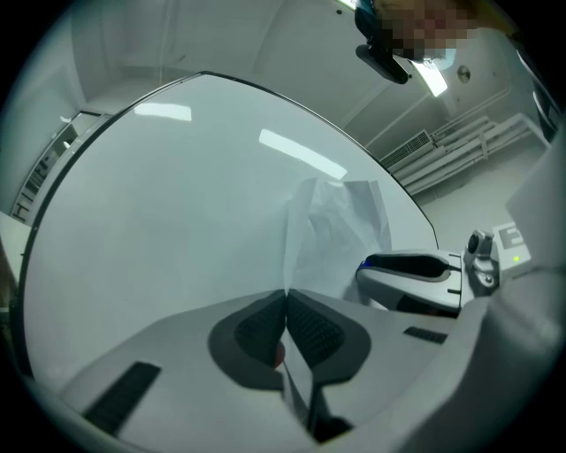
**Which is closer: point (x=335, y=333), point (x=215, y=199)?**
Point (x=335, y=333)

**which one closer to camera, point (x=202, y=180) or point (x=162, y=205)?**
Point (x=162, y=205)

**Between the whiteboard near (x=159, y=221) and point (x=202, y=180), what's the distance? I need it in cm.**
Approx. 5 centimetres

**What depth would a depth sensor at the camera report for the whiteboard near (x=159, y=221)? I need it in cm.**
Approx. 9 centimetres

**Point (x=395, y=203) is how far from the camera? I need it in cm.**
Approx. 30 centimetres

